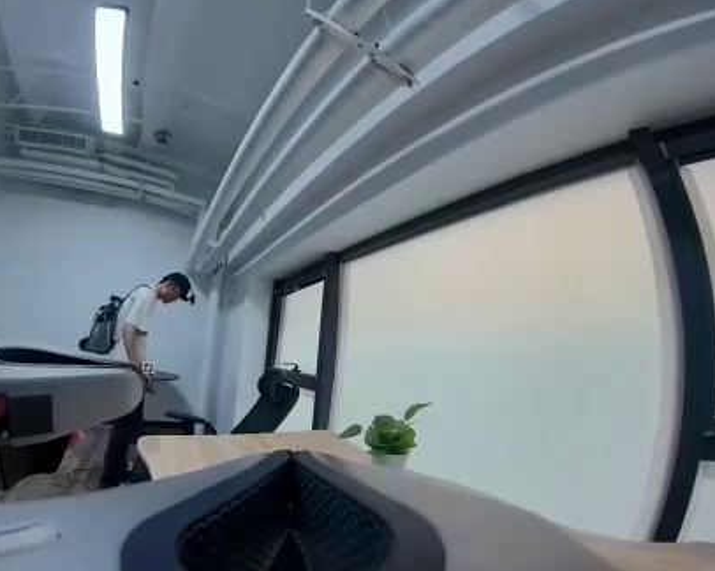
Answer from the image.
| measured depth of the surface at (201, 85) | 1803 mm |
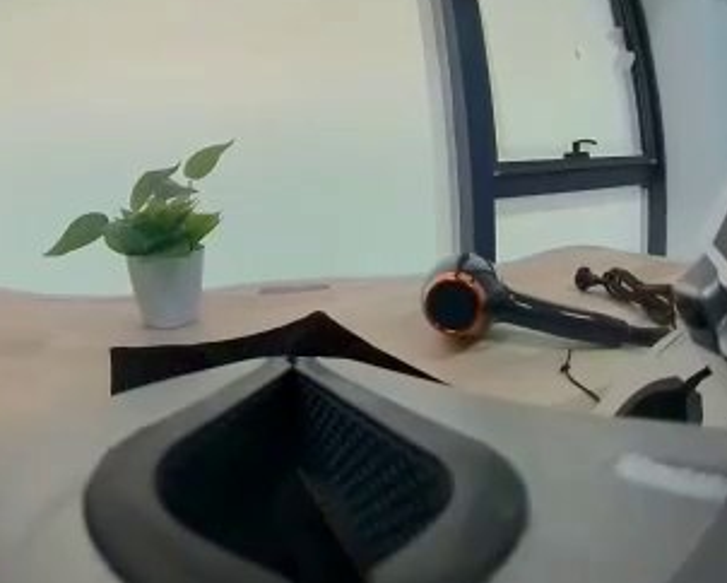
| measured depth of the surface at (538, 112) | 1071 mm |
